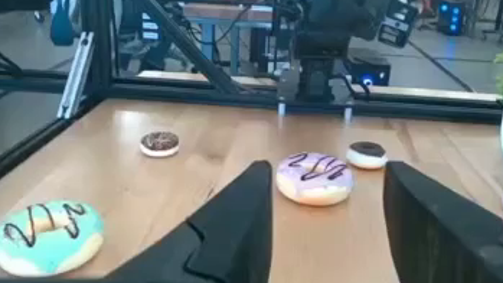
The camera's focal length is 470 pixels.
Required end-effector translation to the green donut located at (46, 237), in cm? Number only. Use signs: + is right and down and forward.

-18.8, 16.1, 20.6

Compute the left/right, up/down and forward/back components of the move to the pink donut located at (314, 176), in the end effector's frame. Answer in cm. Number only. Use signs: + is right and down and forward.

3.1, 18.1, 34.1

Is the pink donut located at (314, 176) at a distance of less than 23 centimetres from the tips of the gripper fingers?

No.

